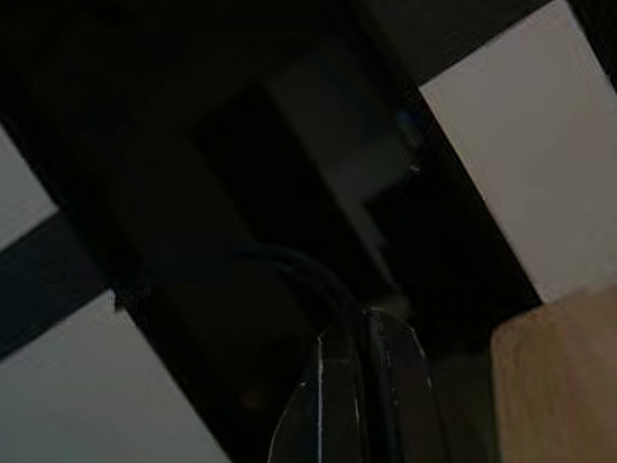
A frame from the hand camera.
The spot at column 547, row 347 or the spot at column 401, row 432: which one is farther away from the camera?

the spot at column 547, row 347

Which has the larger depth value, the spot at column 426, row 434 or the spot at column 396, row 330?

the spot at column 396, row 330

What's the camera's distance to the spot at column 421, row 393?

about 7.5 centimetres

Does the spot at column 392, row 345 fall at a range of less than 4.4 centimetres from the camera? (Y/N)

N

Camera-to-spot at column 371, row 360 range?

about 8.3 centimetres

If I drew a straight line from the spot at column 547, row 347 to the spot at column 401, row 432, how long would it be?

about 46.0 centimetres

